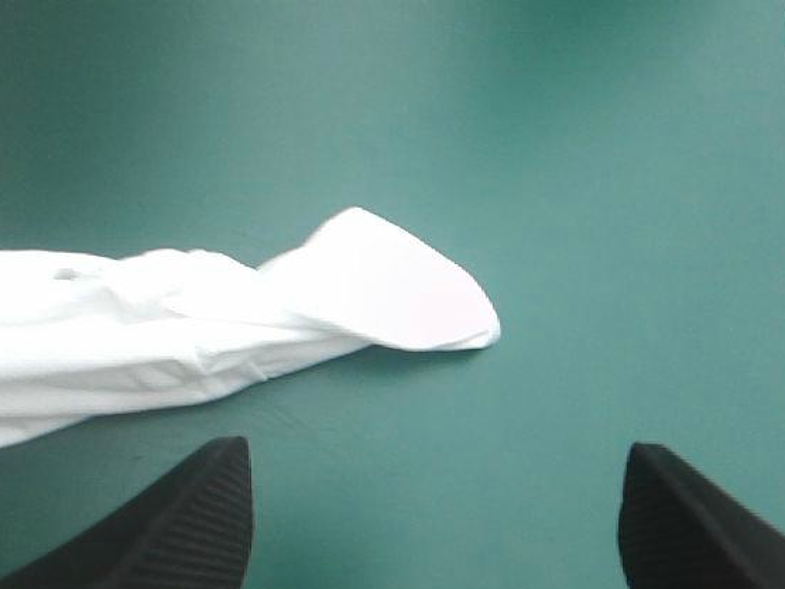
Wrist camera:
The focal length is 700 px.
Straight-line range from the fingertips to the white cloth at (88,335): eleven inches.
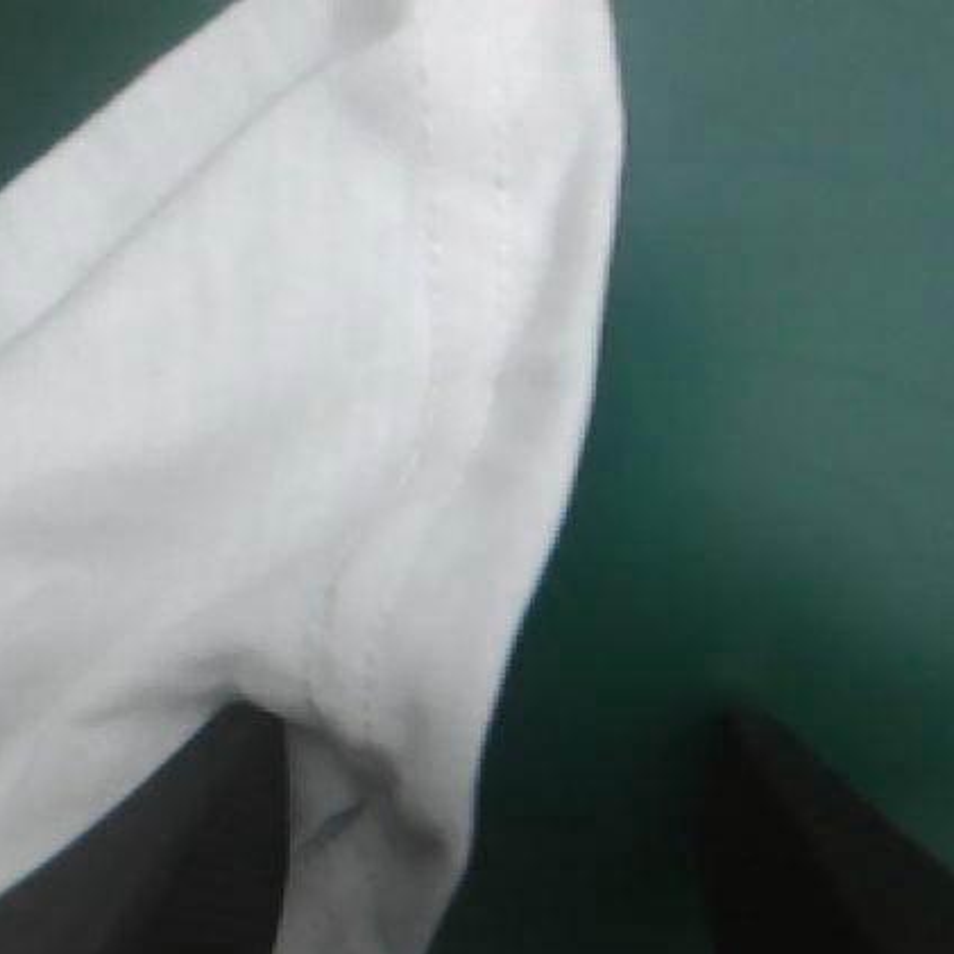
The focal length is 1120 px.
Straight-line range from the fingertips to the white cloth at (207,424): two inches.
